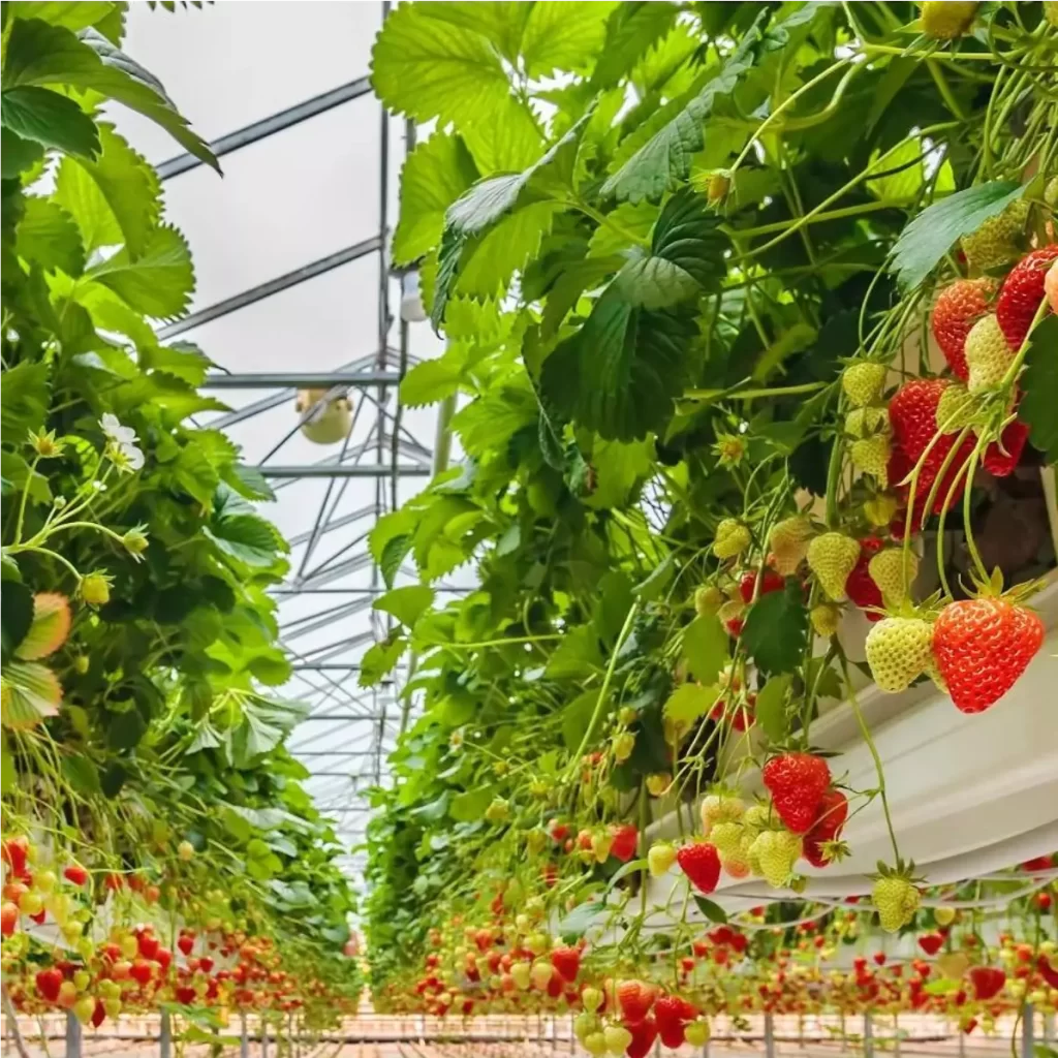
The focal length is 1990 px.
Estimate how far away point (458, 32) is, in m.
1.07
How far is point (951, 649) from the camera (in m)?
0.64
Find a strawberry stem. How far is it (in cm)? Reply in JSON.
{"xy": [874, 754], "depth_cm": 79.2}
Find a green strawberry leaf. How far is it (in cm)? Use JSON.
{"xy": [946, 227], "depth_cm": 65.1}
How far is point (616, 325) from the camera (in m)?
0.88
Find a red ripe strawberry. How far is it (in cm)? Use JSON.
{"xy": [920, 439], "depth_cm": 71.3}
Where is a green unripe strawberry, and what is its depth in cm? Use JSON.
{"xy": [899, 652], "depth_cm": 63.8}
